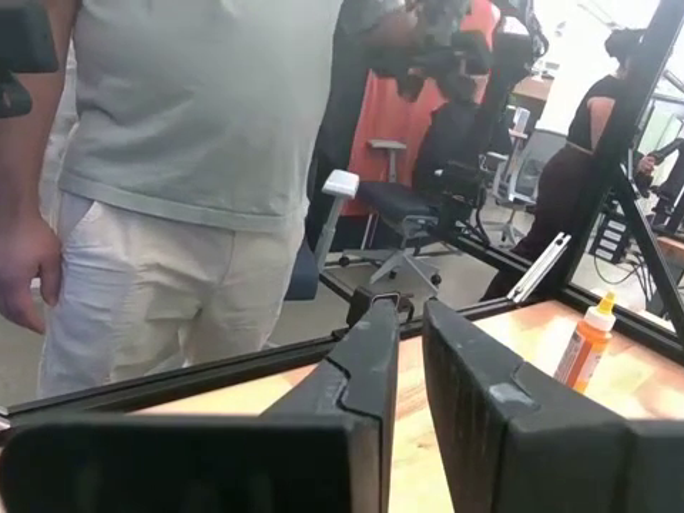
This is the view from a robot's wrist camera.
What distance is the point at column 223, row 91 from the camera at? 45.4 cm
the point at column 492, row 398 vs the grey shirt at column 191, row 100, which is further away the grey shirt at column 191, row 100
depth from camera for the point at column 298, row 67 49.1 cm
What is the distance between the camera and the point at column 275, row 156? 51.3 cm
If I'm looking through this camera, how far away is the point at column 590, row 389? 52.4 cm
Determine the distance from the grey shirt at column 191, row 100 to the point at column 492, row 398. 45.0 cm
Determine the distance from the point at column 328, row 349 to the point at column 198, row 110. 26.5 cm
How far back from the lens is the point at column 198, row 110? 45.3 cm
